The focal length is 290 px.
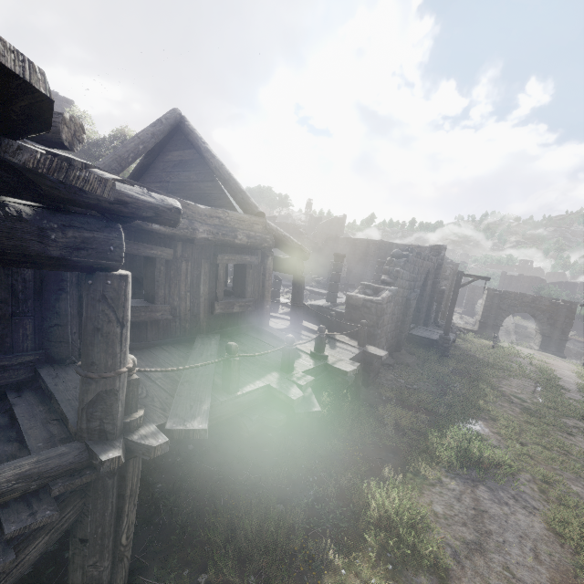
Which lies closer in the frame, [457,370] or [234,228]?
[234,228]

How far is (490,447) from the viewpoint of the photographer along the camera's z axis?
7.29 m

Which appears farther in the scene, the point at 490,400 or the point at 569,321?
the point at 569,321

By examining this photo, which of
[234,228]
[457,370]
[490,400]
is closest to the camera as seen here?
[234,228]

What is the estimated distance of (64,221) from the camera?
102 inches

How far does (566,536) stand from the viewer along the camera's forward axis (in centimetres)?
509

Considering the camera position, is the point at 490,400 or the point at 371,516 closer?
the point at 371,516

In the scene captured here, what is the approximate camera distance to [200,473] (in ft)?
18.1

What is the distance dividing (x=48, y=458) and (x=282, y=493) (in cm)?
401

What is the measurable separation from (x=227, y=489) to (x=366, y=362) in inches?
257

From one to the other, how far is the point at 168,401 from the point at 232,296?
4044 mm

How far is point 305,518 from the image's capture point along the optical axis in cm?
496

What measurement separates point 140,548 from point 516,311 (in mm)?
37337

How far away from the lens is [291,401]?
4.91 m

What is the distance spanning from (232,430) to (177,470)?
62.7 inches

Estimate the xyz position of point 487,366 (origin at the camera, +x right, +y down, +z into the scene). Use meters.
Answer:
(10.14, 3.85, 15.12)

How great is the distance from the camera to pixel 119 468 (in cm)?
326

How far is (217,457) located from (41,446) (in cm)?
349

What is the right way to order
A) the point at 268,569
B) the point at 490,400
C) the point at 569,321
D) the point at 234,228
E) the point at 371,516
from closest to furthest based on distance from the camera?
the point at 268,569
the point at 371,516
the point at 234,228
the point at 490,400
the point at 569,321

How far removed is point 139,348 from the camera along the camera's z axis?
5.57m

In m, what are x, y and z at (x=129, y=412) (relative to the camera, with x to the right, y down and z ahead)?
(-1.88, 1.40, 3.37)

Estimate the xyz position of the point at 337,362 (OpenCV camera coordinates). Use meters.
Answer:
(1.09, 1.70, 7.03)

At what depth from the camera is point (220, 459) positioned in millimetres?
5961
